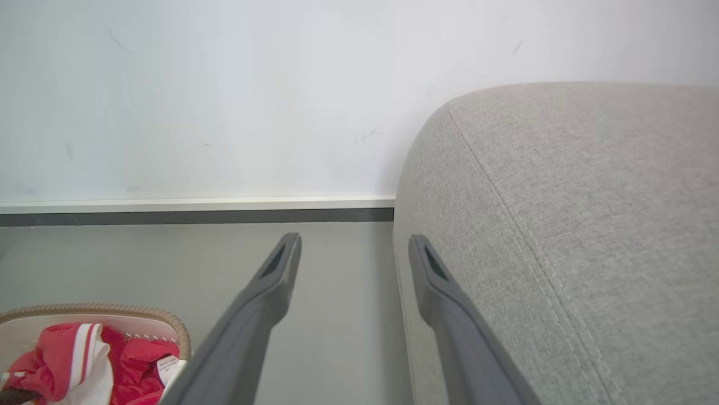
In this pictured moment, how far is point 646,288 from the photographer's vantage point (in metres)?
0.115

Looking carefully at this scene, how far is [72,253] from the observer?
54.8cm

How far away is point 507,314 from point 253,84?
45.4 centimetres

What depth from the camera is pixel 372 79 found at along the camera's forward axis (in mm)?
420

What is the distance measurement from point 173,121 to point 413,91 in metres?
0.405

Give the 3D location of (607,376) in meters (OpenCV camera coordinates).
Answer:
(0.100, 0.061, 0.104)

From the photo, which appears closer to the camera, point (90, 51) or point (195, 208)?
point (90, 51)

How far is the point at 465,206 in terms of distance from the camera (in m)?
0.203

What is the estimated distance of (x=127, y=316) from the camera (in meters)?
0.309

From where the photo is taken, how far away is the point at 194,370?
5.7cm

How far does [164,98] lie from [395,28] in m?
0.373

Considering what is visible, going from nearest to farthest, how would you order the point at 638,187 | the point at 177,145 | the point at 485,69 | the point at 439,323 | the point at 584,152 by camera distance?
the point at 439,323, the point at 638,187, the point at 584,152, the point at 485,69, the point at 177,145

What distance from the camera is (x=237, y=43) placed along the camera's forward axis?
0.383 metres

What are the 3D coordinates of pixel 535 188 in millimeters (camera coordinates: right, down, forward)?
(113, -23, 174)

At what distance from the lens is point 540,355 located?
0.124m

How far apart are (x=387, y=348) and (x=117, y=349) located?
1.155 feet

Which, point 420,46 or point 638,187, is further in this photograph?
point 420,46

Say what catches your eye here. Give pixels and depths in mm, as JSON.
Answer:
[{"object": "dark baseboard", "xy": [196, 215], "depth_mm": 604}, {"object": "seat", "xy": [561, 225], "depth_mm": 150}]
